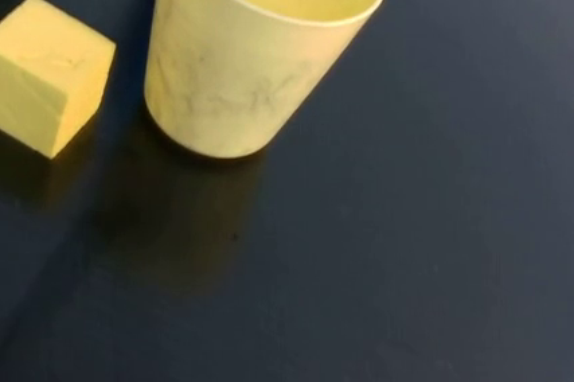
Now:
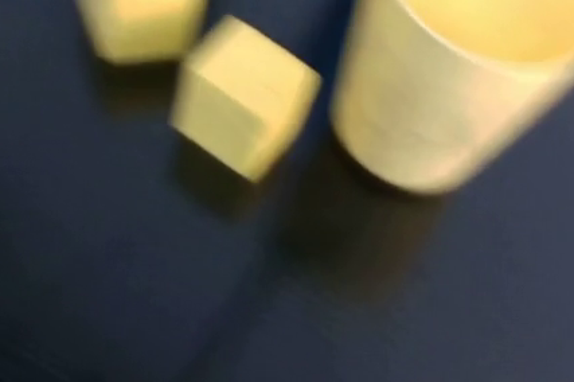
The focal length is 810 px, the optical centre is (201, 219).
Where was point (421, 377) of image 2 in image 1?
[247, 343]
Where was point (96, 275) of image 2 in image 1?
out of view
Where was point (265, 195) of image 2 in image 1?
[74, 176]
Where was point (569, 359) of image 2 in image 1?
[388, 311]
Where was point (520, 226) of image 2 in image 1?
[333, 189]
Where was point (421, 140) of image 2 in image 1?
[227, 106]
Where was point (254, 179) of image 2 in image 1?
[63, 160]
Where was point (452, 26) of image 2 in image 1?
out of view
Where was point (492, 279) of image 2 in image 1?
[310, 241]
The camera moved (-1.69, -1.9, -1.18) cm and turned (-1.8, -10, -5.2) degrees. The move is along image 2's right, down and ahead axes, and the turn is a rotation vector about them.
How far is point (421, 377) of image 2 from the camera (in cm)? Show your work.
Match in image 1: (247, 343)
Lens distortion: small
Without the rotation = (247, 343) rotated by (1.8, 10, 5.2) degrees = (380, 330)
Parallax in y = 330 − 377 = -47 px
Pixels from centre = 330 − 219 = 111 px
Depth = (focal length × move down − pixels from centre × move ahead) / parallax = (810 × (-1.9) − 111 × (-1.18)) / (-47) = (-1539 − (-130.98)) / (-47) = -1408.02 / (-47) = 30.0 cm
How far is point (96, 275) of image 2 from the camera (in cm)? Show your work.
Match in image 1: out of view, so can't triangulate
Depth ≈ 29.5 cm
